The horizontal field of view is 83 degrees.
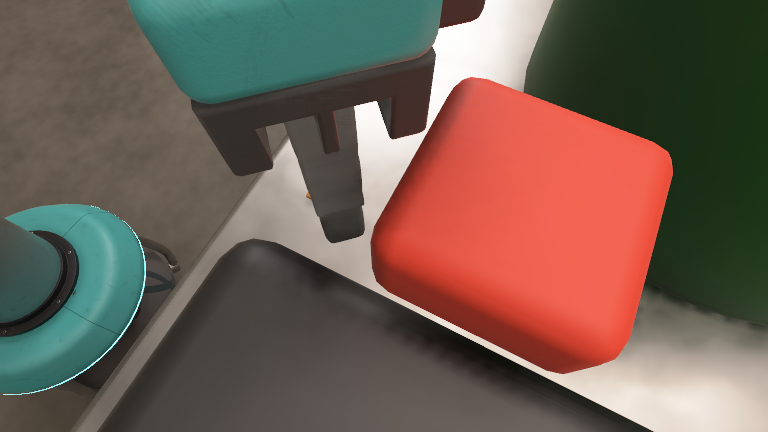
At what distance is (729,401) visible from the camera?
284 millimetres

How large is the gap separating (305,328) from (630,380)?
0.260 meters

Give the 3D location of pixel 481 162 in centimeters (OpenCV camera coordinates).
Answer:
(2.3, -1.3, 10.2)

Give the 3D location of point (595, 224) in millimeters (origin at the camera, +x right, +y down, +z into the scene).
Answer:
(46, 2, 96)

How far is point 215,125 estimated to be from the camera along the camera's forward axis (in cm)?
6.8

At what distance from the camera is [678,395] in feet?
0.937

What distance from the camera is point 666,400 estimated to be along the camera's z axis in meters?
0.284

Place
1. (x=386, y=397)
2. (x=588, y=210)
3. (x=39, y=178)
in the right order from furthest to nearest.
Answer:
(x=39, y=178), (x=386, y=397), (x=588, y=210)

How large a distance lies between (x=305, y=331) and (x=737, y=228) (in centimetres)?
23.6

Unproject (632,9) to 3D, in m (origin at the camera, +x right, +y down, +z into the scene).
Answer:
(0.125, -0.104, 0.219)

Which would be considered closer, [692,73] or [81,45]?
[692,73]

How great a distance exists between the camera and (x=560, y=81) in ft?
0.977

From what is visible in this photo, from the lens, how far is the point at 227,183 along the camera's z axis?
131.9 cm

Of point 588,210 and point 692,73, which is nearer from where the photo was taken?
point 588,210

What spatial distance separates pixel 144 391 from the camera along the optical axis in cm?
11.9

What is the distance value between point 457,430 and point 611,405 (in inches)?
8.74

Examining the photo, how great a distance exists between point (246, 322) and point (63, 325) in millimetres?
819

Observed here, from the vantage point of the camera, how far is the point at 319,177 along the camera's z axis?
134 mm

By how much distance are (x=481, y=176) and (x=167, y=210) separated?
4.429ft

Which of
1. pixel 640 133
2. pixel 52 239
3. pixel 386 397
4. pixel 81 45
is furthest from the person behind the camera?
pixel 81 45

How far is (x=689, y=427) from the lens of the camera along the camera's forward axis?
0.911 ft

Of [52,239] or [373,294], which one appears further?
[52,239]

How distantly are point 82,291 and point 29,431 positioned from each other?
55.0 cm
